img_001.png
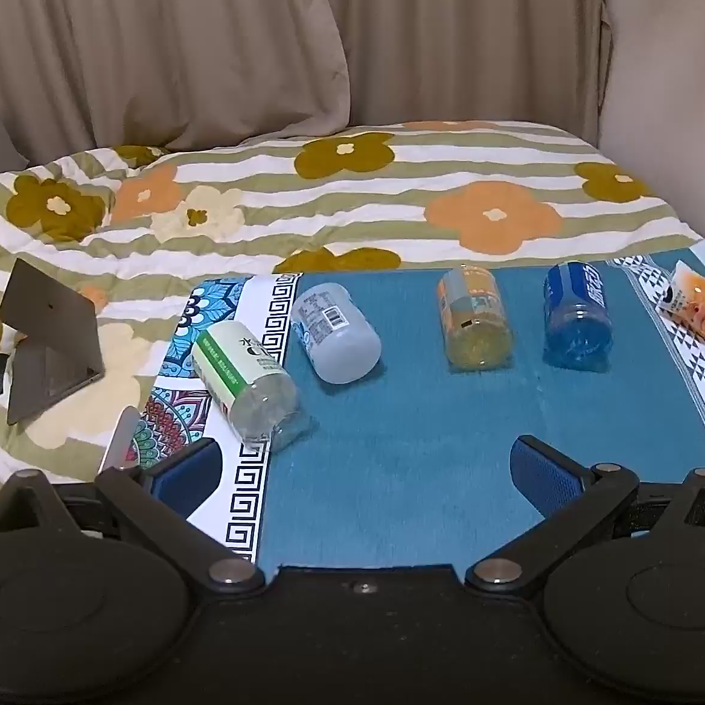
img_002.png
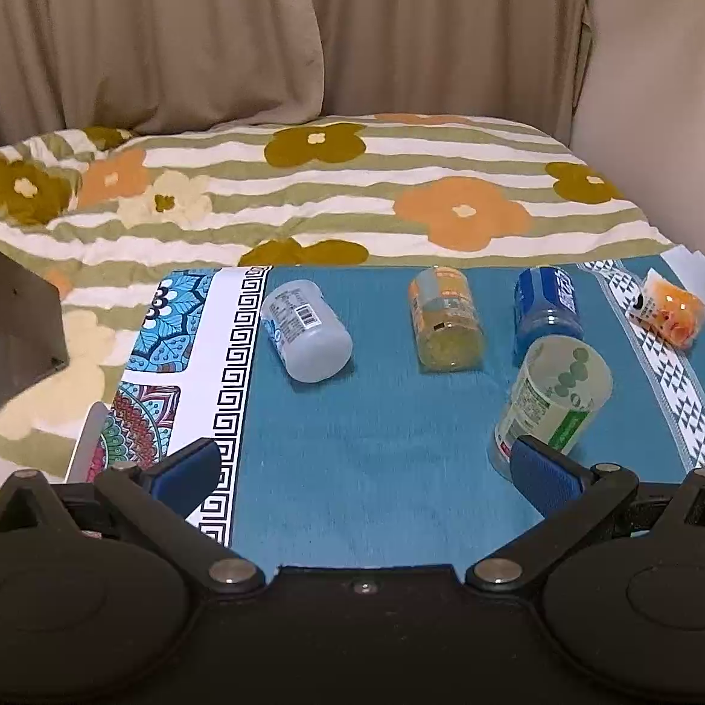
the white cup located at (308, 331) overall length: 92 mm
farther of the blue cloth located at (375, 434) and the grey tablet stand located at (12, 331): The grey tablet stand
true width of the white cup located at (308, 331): 56 mm
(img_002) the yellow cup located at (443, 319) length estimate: 96 mm
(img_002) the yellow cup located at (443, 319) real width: 55 mm
